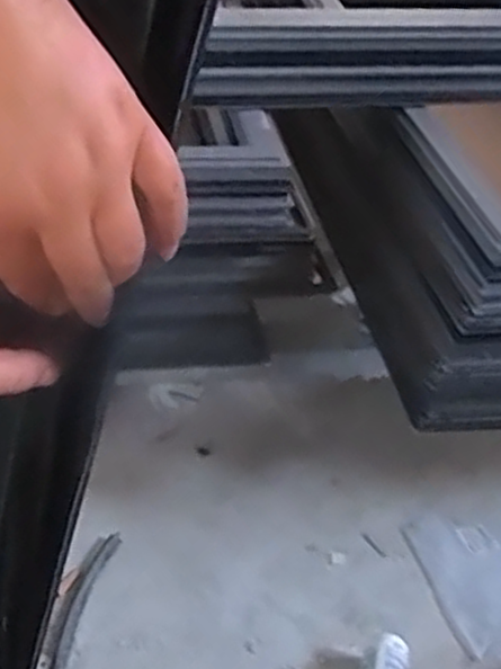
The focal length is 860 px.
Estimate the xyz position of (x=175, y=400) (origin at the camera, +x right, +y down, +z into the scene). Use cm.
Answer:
(-9.2, 8.1, 104.2)

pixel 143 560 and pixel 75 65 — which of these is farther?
pixel 143 560

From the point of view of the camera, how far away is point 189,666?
90.3cm

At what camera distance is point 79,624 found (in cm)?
92.1

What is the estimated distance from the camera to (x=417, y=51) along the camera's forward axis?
96.2 centimetres

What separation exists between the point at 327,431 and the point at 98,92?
2.983 ft

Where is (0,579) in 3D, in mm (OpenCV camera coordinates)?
(-149, 147, 499)

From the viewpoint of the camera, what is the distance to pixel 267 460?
1.134 meters

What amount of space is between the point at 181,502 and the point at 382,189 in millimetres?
445

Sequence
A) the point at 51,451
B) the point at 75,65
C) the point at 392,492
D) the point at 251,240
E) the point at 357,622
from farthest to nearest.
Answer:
the point at 392,492 → the point at 357,622 → the point at 251,240 → the point at 51,451 → the point at 75,65

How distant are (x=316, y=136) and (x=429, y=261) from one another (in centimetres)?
31.3

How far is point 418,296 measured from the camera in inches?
34.38

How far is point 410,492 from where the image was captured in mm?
1127

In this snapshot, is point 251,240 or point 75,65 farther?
point 251,240

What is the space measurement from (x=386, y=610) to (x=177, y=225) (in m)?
0.736

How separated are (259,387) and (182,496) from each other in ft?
0.679

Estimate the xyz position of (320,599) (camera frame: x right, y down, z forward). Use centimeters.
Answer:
(8.0, 30.4, 98.2)

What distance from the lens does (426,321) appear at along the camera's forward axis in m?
0.855

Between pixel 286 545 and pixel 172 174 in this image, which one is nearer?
pixel 172 174

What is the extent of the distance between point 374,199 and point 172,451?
0.412 metres

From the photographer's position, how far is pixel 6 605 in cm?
50.5

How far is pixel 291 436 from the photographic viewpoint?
45.82 inches

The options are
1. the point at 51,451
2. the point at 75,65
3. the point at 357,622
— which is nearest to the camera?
the point at 75,65
